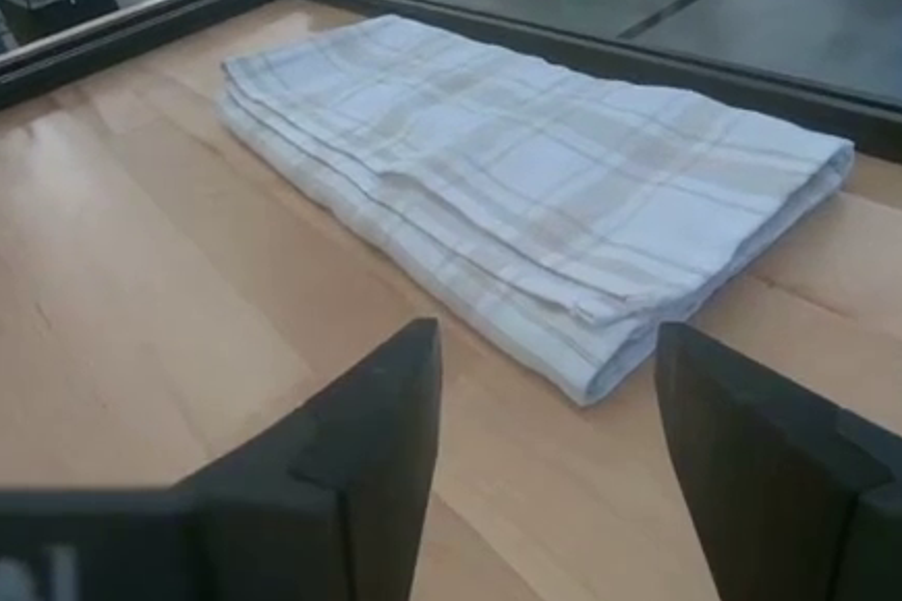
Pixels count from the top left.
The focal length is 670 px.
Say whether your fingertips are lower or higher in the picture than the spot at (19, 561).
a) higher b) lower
a)
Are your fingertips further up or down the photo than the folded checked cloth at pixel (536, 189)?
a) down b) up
a)
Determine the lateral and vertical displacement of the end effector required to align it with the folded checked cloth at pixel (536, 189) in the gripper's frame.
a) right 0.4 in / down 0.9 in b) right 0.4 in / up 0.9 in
a)
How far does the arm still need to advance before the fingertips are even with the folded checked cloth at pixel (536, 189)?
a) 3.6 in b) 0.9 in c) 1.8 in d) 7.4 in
d)
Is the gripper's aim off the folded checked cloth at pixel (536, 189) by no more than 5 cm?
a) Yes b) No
a)
